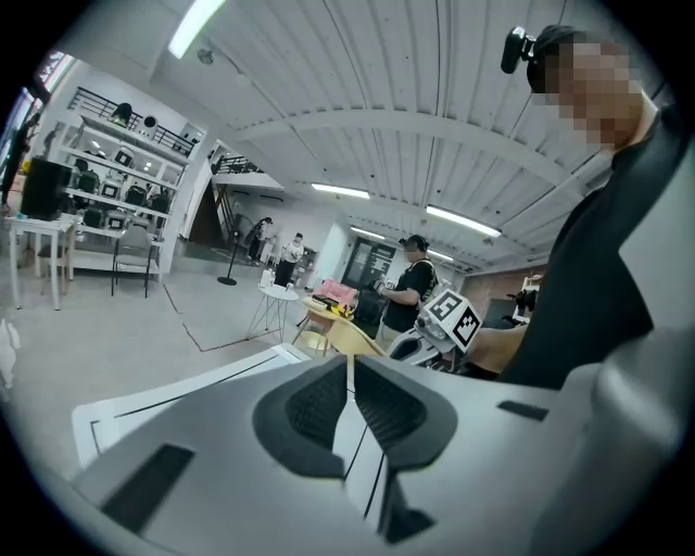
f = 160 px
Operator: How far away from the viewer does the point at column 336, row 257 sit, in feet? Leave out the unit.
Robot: 17.8
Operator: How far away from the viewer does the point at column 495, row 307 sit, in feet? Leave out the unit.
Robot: 8.3
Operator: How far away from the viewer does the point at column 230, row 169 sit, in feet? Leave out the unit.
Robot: 16.9
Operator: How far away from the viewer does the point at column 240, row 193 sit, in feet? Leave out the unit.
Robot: 17.4
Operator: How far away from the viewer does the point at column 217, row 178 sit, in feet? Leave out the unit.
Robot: 16.5
